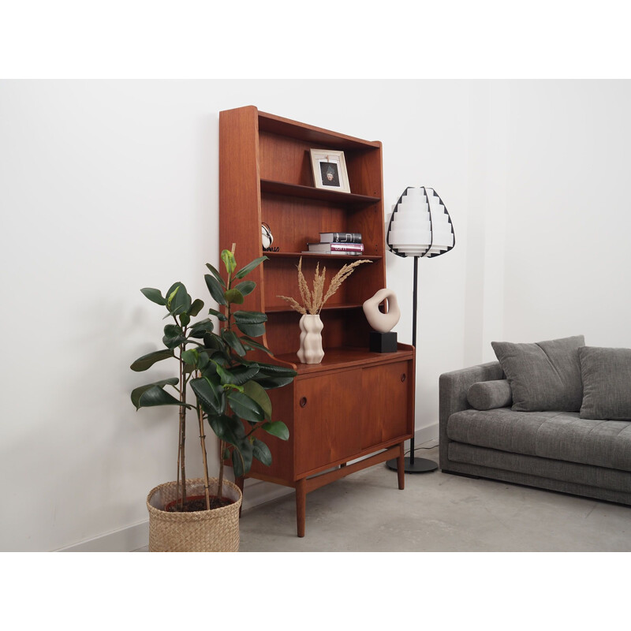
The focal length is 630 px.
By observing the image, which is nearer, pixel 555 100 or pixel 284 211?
pixel 284 211

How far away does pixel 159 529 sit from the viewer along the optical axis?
8.52 feet

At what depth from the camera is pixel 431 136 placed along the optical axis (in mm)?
5098

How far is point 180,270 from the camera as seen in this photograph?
3172mm

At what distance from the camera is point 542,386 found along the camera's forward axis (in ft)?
13.5

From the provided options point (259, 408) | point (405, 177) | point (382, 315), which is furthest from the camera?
point (405, 177)

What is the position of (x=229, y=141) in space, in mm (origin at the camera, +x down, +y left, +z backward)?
(-892, 439, -3254)

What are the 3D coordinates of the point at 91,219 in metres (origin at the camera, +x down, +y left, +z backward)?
(-0.42, 0.98, -2.78)

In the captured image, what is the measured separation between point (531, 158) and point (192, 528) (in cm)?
467

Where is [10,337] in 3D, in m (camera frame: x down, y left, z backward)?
(0.09, 1.21, -2.51)

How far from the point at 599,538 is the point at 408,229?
2114 millimetres

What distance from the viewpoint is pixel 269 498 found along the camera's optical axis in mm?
3689

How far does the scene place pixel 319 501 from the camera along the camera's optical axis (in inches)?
145

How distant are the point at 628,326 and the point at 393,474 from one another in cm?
260

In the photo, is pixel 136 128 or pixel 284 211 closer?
pixel 136 128

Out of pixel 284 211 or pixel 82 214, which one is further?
pixel 284 211

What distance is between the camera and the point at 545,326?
5762mm

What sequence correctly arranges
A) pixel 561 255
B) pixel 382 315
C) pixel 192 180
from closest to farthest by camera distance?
pixel 192 180
pixel 382 315
pixel 561 255

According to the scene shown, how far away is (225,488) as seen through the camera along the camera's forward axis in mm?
2920

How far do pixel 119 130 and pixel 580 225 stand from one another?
420 cm

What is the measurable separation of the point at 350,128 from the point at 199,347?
2.14 meters

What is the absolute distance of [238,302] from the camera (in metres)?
2.78

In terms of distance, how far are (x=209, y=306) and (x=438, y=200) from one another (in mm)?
1834
